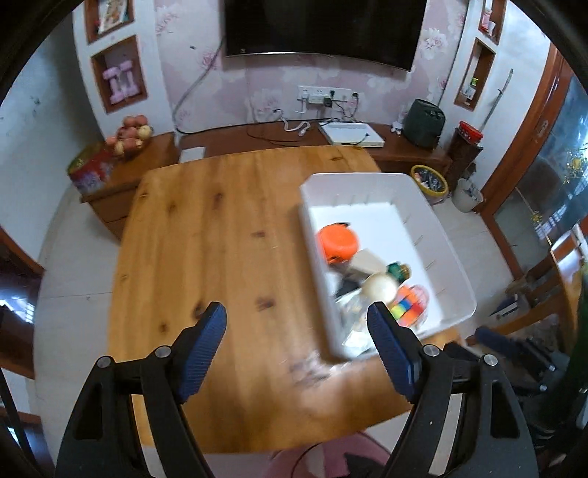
1. Please tell me whether the white bin located at (452, 257) or the point at (209, 118) is farther from the camera.
The point at (209, 118), I'd say.
2. Q: distance between the wooden table located at (205, 249) and the fruit bowl located at (131, 138)?
The distance is about 89.3 cm.
3. Tell me the distance between the camera and the point at (301, 239).
Somewhere near 42.2 cm.
4. Which one is closer up, the wooden table located at (205, 249) or the fruit bowl located at (131, 138)?
The wooden table sits closer.
